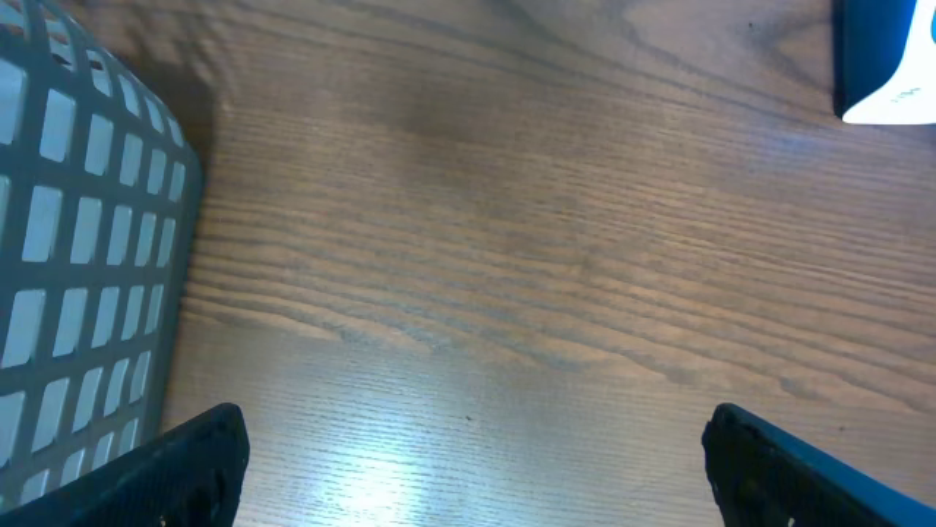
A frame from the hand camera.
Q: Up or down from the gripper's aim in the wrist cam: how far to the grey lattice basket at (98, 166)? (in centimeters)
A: Up by 2.5 cm.
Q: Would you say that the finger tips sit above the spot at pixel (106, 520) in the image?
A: Yes.
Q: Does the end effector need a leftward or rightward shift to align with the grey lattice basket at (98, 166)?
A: Left.
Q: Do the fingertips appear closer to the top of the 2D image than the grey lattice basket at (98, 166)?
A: No.
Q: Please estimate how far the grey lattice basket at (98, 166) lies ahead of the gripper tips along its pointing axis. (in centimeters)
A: Approximately 11.5 cm.
